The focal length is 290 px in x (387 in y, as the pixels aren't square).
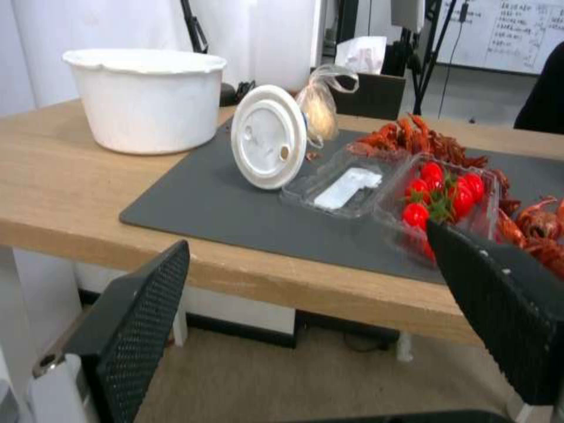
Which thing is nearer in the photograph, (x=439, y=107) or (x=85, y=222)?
(x=85, y=222)

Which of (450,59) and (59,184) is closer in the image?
(59,184)

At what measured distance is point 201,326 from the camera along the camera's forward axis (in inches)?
48.18

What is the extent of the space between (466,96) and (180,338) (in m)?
2.82

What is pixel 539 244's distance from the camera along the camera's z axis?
9.78 inches

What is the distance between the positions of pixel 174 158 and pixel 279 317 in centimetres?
85.9

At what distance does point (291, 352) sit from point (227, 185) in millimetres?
940

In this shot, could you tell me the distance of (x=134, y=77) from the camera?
354 millimetres

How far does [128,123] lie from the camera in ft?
1.26

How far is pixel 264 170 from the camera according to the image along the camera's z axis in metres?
0.33

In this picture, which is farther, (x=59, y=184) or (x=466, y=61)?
(x=466, y=61)

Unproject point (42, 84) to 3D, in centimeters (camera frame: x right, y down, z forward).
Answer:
(-79.0, -32.0, 93.8)

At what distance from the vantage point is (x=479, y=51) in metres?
2.32

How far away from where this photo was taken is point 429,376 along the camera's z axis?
3.754 ft

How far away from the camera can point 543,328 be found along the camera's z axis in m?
0.07

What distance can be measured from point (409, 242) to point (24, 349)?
66.4 centimetres

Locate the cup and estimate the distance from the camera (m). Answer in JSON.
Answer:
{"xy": [267, 136], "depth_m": 0.324}

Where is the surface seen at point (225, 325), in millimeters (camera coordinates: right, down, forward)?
(-234, 355, 1210)
